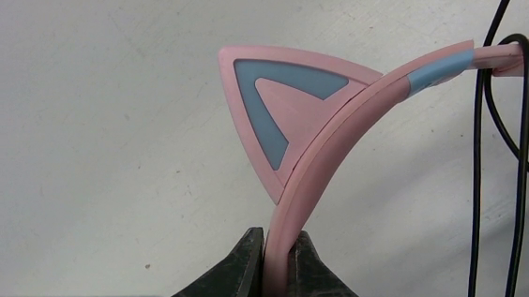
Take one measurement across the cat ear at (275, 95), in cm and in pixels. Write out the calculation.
Physical size ~ 4.1 cm
Opposite edges: (220, 51), (319, 131)
Size in pixels = sqrt((319 - 220)**2 + (131 - 51)**2) = 127 px
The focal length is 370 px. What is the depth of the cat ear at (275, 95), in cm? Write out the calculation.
Depth = focal length * physical size / size in pixels = 370 * 4.1 / 127 = 11.9 cm
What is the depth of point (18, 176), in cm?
43.5
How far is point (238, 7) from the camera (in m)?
0.316
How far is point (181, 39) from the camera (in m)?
0.339
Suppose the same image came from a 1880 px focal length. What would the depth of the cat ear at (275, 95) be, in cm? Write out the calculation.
Depth = focal length * physical size / size in pixels = 1880 * 4.1 / 127 = 60.7 cm
